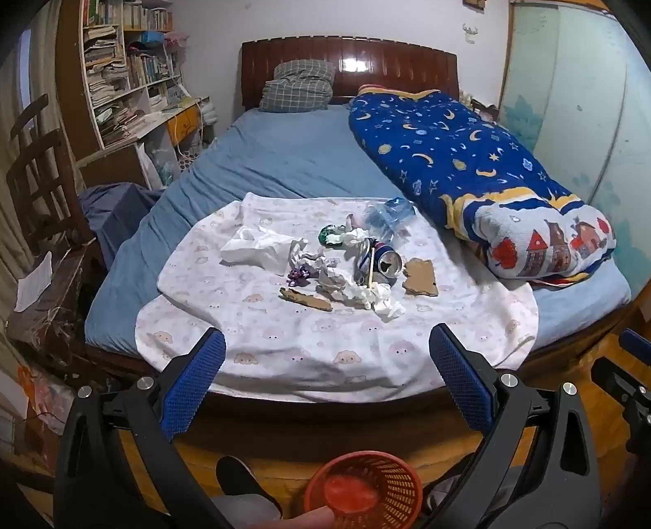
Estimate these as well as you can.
Question: What depth would a depth sensor at the camera report for the bed at x=277, y=162?
Answer: about 0.889 meters

Question: Need depth of the white cloth at x=284, y=346 from the camera.
Answer: about 0.338 meters

Question: Estimate how far from the lens the surface at x=164, y=282 is.
Answer: about 0.458 meters

